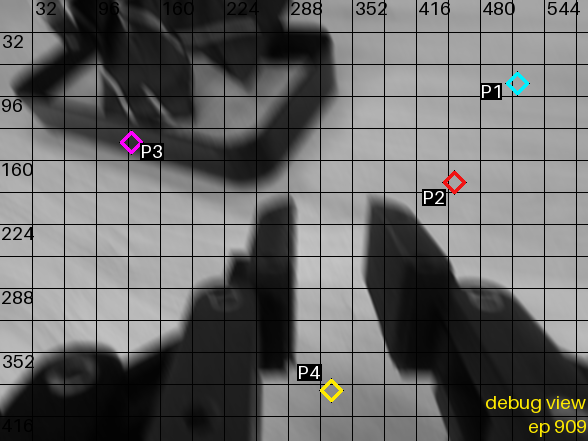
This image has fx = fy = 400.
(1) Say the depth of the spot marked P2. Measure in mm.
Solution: approx. 176 mm
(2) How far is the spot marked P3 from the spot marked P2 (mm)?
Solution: approx. 172 mm
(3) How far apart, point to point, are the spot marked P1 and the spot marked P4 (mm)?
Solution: approx. 179 mm
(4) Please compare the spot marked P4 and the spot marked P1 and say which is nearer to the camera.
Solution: the spot marked P4
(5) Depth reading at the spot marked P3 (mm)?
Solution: approx. 224 mm
